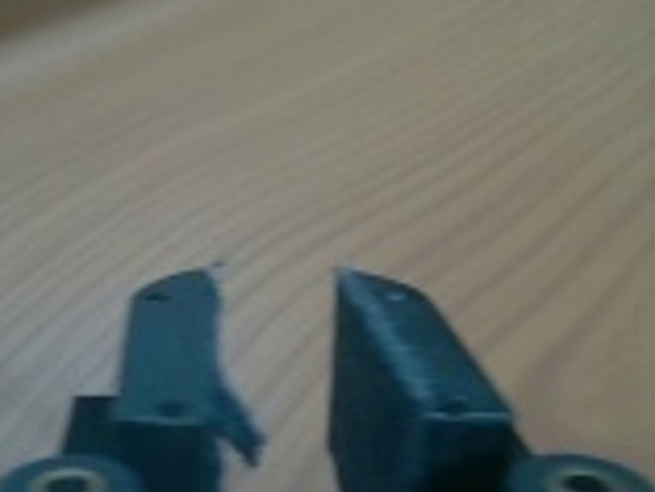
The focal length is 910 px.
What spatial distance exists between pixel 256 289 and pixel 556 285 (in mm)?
60

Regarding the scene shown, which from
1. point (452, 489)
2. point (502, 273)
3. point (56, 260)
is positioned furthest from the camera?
point (502, 273)

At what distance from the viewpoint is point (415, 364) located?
0.085 metres

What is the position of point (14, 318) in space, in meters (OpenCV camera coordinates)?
(-0.048, 0.011, 0.134)

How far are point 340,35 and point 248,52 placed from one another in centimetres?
2.3

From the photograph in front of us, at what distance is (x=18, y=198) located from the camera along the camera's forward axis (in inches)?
5.77

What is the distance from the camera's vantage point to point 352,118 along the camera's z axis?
0.610 ft

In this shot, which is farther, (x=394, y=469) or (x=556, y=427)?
(x=556, y=427)

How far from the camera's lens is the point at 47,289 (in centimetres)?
13.9

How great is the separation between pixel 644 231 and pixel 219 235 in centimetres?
9.1

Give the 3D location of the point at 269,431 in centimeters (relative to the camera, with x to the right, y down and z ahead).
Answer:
(-0.9, 2.9, 13.8)

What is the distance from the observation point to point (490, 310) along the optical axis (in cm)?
16.9

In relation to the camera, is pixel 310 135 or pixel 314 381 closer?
pixel 314 381

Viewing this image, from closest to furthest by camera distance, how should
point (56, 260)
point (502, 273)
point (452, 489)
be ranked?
1. point (452, 489)
2. point (56, 260)
3. point (502, 273)

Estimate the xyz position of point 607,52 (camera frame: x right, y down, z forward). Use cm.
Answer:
(6.3, -4.4, 22.9)

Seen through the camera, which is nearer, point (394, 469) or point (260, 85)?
point (394, 469)

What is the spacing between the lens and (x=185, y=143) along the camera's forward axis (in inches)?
6.55

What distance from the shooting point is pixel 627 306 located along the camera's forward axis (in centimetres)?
18.3

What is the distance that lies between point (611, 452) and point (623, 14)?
0.124 meters

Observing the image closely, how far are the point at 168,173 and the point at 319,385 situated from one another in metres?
0.047

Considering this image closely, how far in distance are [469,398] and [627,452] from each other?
92 millimetres

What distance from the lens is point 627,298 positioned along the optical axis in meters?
0.184

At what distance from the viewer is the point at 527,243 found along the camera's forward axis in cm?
18.3
